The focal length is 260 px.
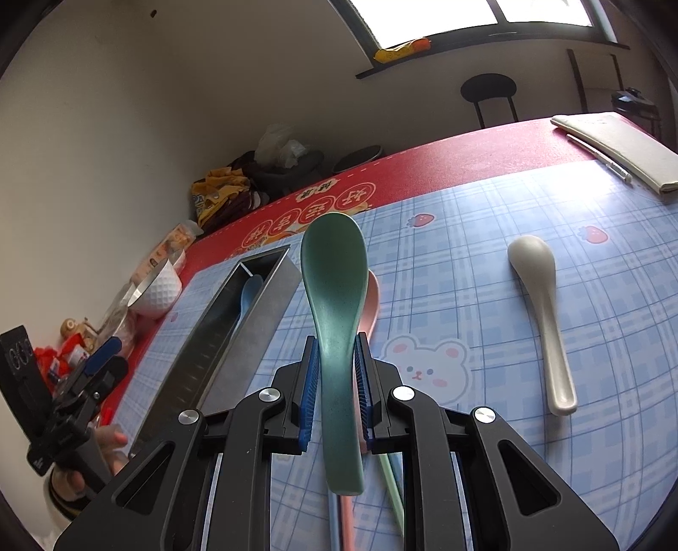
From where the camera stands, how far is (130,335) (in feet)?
1.42

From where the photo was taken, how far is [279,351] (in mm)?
231

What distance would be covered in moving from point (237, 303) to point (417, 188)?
275 mm

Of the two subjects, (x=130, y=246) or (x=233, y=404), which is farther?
(x=130, y=246)

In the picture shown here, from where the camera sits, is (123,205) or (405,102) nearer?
(123,205)

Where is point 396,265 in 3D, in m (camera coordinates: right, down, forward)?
(0.053, -0.009, 0.237)

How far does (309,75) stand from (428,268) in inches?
45.40

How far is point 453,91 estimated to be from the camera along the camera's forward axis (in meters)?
0.83

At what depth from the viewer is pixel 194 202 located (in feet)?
3.29

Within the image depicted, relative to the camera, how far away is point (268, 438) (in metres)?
0.06

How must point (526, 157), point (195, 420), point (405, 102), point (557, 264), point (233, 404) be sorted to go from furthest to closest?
point (405, 102) > point (526, 157) > point (233, 404) > point (557, 264) > point (195, 420)

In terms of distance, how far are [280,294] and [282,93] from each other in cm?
115.6

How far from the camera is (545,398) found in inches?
3.86

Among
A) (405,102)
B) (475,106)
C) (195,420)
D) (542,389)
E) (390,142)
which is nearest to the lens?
(195,420)

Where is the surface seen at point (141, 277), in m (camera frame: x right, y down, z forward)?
(-0.615, 0.002, 0.657)

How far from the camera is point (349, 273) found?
13.6 cm

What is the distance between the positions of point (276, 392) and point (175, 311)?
1.586 ft

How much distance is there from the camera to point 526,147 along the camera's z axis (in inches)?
10.76

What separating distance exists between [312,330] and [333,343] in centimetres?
11.6

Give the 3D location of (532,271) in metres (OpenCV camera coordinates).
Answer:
(0.130, -0.004, 0.143)

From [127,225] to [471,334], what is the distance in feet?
3.44

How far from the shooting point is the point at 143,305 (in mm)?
430

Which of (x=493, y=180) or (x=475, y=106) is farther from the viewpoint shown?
(x=475, y=106)
